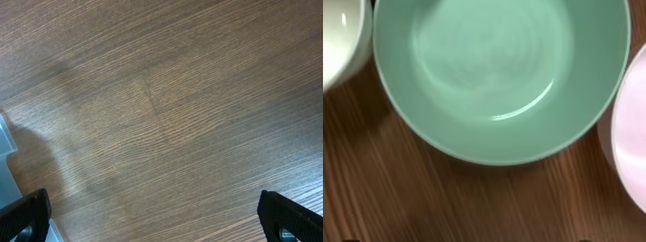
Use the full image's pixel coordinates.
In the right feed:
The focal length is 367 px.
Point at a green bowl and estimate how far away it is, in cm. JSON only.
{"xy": [502, 38], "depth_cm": 21.3}
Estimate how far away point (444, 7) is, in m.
0.209
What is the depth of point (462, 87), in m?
0.216
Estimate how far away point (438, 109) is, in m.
0.209
